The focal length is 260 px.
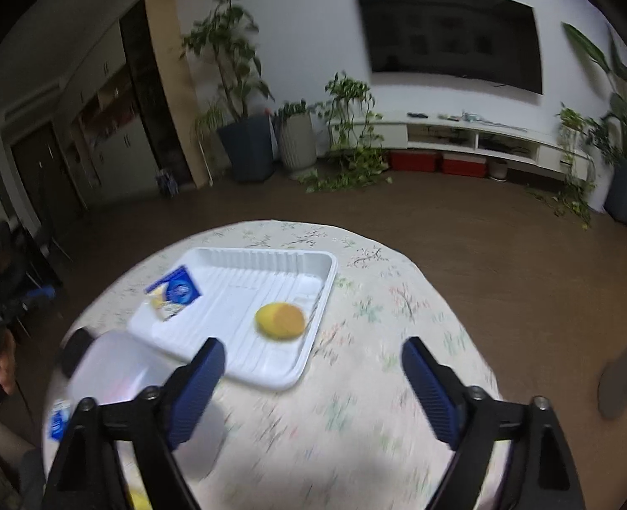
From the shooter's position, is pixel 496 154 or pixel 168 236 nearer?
pixel 496 154

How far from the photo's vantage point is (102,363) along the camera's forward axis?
14.1cm

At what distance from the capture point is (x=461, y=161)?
1.54m

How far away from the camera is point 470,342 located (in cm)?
23.8

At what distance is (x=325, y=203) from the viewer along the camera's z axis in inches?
60.59

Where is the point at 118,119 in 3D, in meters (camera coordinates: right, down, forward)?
(-2.478, -1.795, 2.243)

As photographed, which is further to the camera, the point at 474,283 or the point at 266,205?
the point at 266,205

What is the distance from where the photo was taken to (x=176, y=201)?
220.3 cm

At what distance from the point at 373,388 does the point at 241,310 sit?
19.9 centimetres

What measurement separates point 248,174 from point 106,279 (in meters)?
1.39

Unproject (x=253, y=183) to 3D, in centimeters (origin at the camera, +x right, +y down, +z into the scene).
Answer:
(-50.2, -60.4, 205.6)

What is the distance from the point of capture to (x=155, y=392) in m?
0.06

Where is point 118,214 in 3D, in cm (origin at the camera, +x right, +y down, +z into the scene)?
(-244.4, -55.6, 252.1)

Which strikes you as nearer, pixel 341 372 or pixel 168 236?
pixel 341 372

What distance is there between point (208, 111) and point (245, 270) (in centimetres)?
214.7

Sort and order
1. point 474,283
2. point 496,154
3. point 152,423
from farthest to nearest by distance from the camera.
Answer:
point 496,154
point 474,283
point 152,423

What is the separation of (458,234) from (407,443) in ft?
3.82

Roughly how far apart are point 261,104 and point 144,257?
1463 millimetres

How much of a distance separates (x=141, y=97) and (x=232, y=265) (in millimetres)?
2711

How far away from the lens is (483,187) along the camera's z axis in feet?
4.72

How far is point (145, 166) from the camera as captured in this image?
7.769 feet

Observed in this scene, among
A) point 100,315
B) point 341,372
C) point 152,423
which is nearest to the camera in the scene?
point 152,423

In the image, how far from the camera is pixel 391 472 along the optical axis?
0.496 feet
